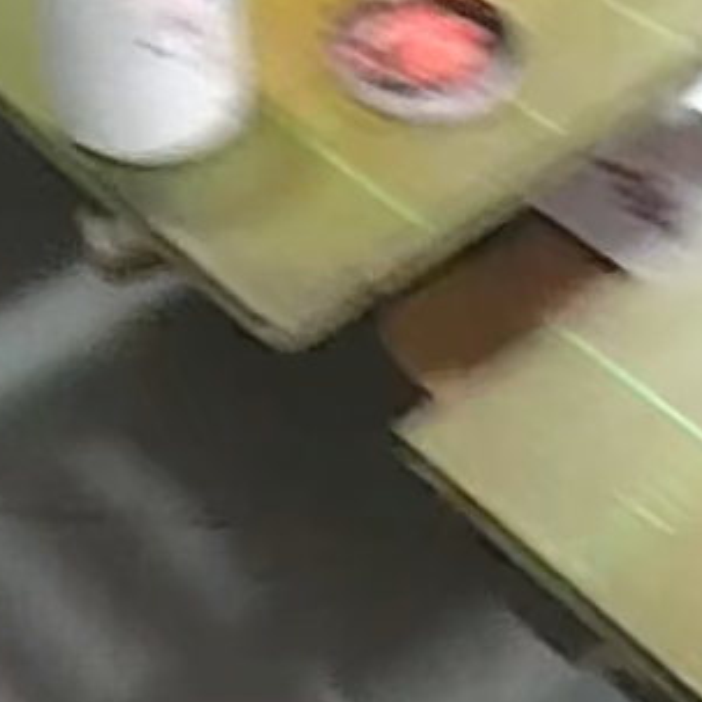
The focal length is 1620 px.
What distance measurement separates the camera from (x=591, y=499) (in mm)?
698

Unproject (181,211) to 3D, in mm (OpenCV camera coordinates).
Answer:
(-85, -69, 811)

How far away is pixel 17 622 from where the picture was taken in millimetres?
1672

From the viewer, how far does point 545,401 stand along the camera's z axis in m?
0.74

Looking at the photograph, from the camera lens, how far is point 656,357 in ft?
2.50

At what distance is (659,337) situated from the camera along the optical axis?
0.77 m

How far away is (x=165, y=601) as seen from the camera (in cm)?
169.0

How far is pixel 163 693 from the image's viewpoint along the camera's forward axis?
5.361 ft

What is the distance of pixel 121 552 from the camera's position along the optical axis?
1705 mm

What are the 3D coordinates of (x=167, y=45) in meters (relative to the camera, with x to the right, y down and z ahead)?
(-0.087, -0.145, 0.774)

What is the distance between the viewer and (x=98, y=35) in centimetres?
76.0

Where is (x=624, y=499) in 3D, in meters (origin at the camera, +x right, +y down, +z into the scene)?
(0.117, 0.064, 0.698)
